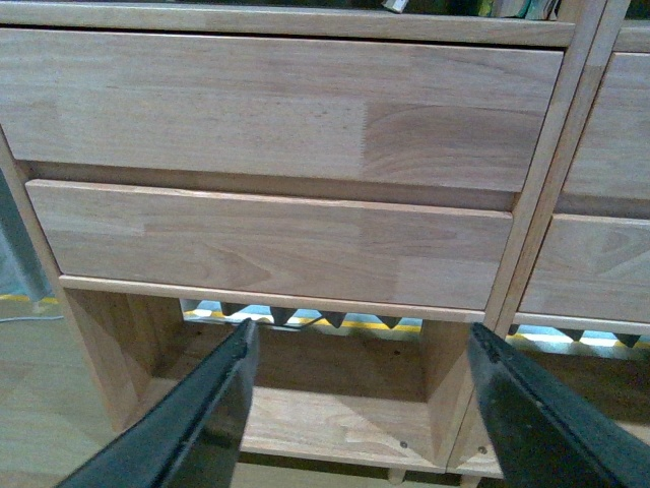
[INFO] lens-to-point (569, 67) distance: 345 mm.
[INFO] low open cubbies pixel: (336, 395)
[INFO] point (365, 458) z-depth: 689 mm.
